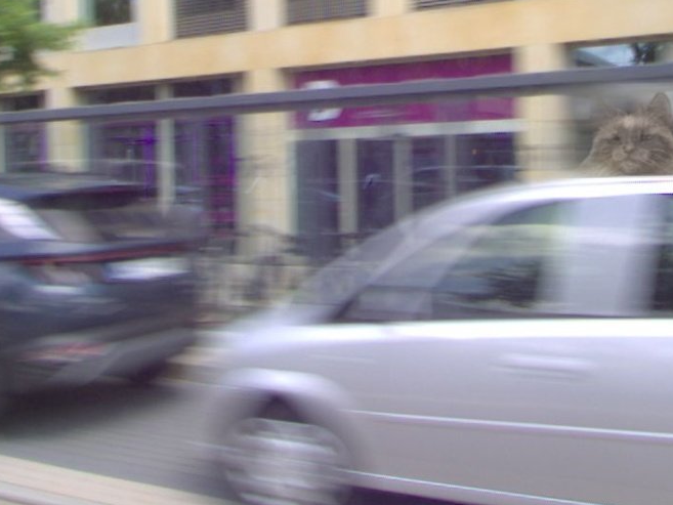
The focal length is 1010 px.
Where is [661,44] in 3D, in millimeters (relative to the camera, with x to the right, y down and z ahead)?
(4899, -3018, 14925)

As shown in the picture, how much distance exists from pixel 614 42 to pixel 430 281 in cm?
1181

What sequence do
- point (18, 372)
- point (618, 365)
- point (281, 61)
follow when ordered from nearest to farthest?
point (618, 365) < point (18, 372) < point (281, 61)

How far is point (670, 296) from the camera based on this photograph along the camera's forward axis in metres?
3.94

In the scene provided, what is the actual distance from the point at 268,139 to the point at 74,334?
1259 cm

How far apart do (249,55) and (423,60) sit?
3.54 metres

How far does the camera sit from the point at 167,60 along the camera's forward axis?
1977 cm

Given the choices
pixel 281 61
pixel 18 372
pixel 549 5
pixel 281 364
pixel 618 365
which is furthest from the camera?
pixel 281 61

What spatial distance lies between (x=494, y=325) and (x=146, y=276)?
3.19 metres

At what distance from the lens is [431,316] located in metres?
4.67

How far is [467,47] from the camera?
16.2m

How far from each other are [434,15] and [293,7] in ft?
10.3

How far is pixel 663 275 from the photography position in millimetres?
4468

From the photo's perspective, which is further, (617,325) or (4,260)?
(4,260)

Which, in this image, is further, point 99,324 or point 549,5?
point 549,5

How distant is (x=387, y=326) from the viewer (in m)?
4.40

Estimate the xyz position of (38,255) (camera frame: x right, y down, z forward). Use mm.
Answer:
(-1826, 13, 6224)

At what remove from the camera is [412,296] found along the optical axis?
14.5 ft

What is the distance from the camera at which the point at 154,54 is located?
20.0 meters

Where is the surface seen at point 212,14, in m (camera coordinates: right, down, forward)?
(-2.66, -4.91, 21.42)

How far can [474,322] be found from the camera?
4.23 metres

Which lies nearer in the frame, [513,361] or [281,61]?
[513,361]

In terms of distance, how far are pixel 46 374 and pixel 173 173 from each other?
14478 mm
